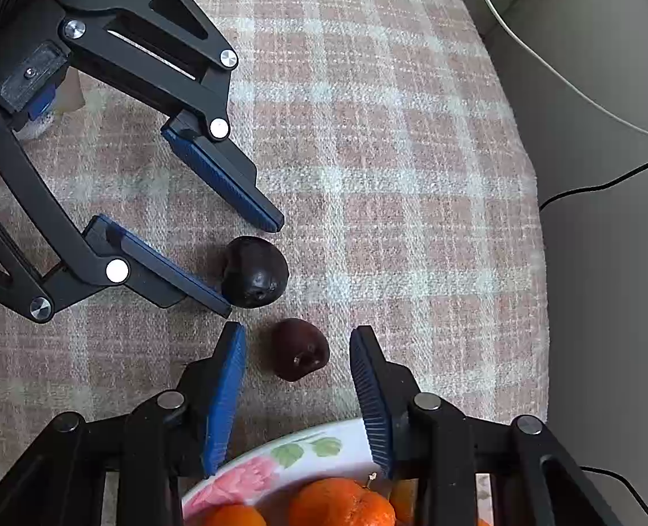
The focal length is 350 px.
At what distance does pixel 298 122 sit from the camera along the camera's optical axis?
157mm

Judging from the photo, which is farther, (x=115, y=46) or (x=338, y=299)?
(x=338, y=299)

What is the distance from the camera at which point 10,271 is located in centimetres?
7.1

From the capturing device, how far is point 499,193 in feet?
0.56

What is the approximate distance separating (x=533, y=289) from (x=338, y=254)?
0.11m

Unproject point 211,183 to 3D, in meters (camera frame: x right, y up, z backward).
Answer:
(-0.041, 0.029, -0.123)

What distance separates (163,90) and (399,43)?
0.15 metres

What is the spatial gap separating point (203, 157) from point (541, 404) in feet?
0.71

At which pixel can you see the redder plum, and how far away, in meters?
(300, 349), 0.126 meters

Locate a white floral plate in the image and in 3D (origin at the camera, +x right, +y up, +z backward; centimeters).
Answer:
(280, 456), at (-1.4, -6.7, -10.7)

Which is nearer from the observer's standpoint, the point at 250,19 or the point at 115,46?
the point at 115,46

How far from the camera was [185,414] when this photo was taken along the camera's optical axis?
0.07 metres

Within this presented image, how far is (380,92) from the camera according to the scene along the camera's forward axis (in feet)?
0.55

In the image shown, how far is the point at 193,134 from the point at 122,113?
69 millimetres

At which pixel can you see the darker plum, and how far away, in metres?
[255, 271], 0.123 metres

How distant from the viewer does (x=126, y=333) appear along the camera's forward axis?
13.0cm

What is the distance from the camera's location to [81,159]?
0.13m

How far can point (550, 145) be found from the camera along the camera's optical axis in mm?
274

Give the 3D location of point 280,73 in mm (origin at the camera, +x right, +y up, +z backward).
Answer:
(-21, 96, -160)

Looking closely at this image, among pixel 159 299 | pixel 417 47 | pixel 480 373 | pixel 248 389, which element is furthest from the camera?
pixel 417 47
